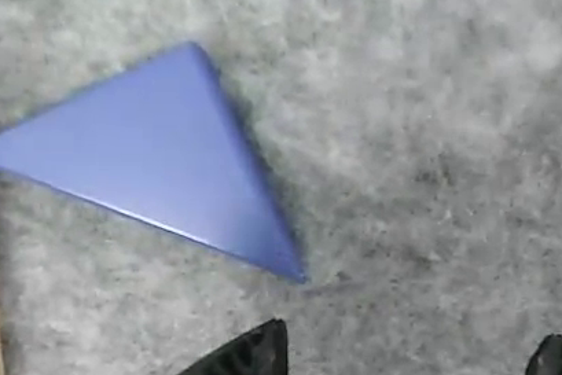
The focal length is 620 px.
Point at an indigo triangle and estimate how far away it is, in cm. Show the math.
Pixel: (143, 160)
Edge pixels: (134, 219), (198, 46)
Apparent span = √((198 - 134)² + (219 - 46)²) = 184 px
Physical span ≈ 3.4 cm
Distance = focal length · physical span / apparent span = 620 · 3.4 / 184 = 11.5 cm
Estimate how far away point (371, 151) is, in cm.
12.5
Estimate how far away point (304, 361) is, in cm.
13.3
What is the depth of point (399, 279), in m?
0.130
